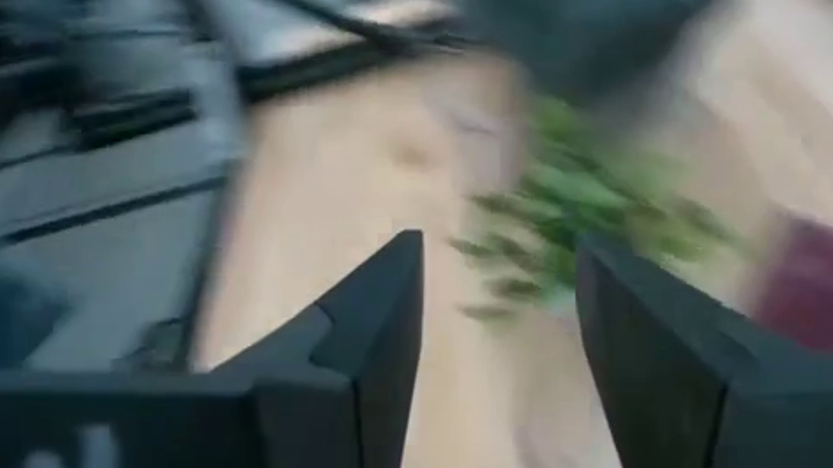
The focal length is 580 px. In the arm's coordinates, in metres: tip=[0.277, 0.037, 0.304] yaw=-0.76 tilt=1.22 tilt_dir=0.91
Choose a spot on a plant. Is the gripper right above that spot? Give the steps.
Plant: pixel (579, 195)
Spot straight below the gripper: below the picture
Error right in the picture ≈ 0.025 m
Error up in the picture ≈ 0.173 m
Picture right, in the arm's axes = (cos(yaw), sin(yaw)) = (cos(-0.76), sin(-0.76)) = (0.725, -0.689)
Picture up, in the arm's axes = (-sin(yaw), cos(yaw)) = (0.689, 0.725)
Move = error right × picture right + error up × picture up = 0.025 × (0.725, -0.689) + 0.173 × (0.689, 0.725) = (0.137, 0.108) m
Target = tip + move = (0.277, 0.037) + (0.137, 0.108) = (0.414, 0.145) m
Length of the move = √(0.137² + 0.108²) = 0.174 m
Lined up (within 0.02 m)? 0.174 ≥ 0.02, so no
